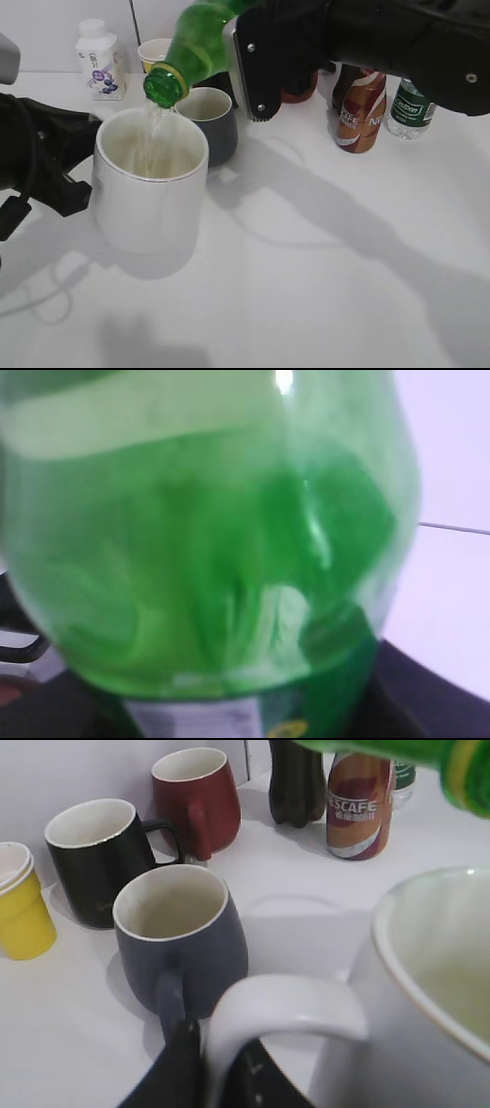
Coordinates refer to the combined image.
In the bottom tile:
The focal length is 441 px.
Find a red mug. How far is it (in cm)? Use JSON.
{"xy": [198, 797], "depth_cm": 42.9}
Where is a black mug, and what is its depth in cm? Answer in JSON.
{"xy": [95, 856], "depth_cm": 36.3}
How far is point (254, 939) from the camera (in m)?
0.37
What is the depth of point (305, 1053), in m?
0.28
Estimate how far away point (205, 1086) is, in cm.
9.9
